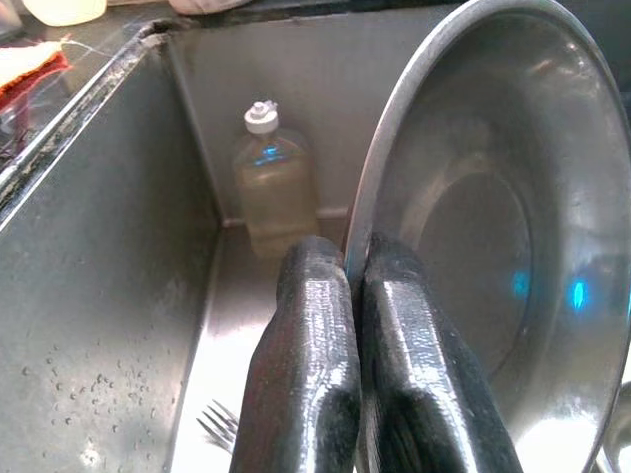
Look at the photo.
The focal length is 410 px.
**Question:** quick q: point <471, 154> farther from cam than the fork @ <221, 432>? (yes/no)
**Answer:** No

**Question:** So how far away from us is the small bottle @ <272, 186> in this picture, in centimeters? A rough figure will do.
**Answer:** Close to 37 centimeters.

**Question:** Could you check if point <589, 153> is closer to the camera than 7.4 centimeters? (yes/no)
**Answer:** No

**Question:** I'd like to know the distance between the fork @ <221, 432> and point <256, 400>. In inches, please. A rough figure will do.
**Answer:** The distance is about 12 inches.

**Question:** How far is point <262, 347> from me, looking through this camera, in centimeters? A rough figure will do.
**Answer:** Approximately 7 centimeters.

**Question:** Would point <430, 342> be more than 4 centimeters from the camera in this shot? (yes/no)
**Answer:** Yes

